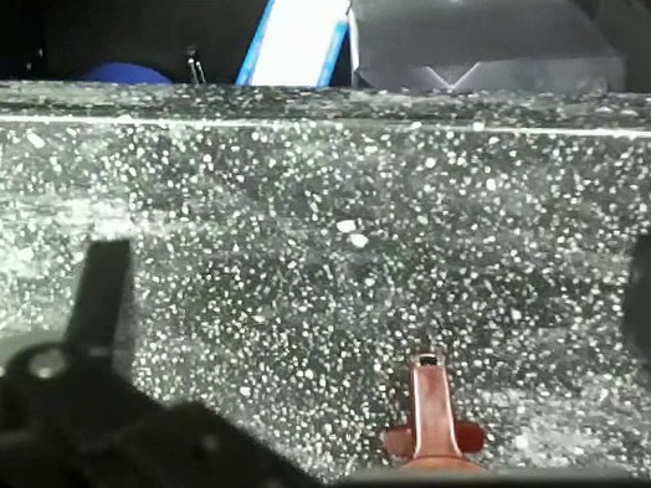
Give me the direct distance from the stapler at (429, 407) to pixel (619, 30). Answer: The distance is about 0.354m.
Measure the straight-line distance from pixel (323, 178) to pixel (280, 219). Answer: 0.022m
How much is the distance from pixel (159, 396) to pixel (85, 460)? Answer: Looks like 0.011m.
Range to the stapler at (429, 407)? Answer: The camera is 0.338m from the stapler at (429, 407).
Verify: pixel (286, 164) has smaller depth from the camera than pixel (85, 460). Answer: no
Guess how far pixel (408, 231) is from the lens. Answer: Somewhere near 0.330m.
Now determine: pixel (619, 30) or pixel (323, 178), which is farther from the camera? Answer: Pixel (619, 30) is the more distant one.
